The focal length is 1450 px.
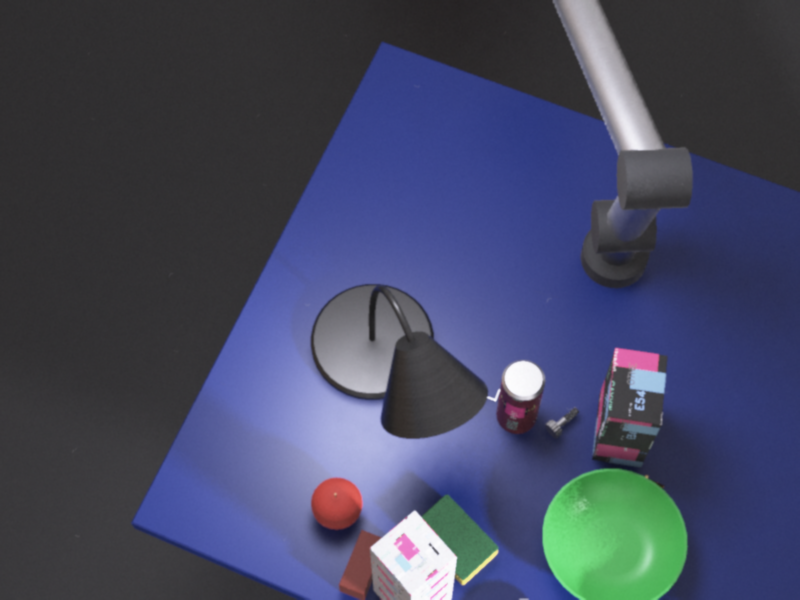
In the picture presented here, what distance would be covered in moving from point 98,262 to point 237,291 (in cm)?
26.6

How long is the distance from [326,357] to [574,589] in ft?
1.439

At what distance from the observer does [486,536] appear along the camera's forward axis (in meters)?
1.792

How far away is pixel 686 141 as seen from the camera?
276.4cm

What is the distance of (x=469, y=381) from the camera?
1662mm

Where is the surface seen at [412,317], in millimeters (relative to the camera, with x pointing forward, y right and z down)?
(1925, 17, 23)

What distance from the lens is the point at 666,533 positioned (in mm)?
1800

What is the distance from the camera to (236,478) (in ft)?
6.081

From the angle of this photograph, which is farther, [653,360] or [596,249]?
[596,249]

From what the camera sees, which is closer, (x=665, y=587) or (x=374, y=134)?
(x=665, y=587)

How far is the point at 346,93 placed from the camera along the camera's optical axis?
281.2 cm

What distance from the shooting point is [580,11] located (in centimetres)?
179.5

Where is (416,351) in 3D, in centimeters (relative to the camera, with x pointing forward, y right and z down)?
(163.5, 1.9, 5.8)

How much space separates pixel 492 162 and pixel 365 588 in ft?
2.095

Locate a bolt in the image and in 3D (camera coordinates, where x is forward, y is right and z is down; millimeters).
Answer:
(557, 425), at (1856, 202, 161)

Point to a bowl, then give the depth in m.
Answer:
(614, 537), 1.815 m

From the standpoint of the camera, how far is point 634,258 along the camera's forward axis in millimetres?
1941

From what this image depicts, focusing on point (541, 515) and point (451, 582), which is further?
point (541, 515)

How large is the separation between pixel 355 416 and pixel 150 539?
0.716 metres
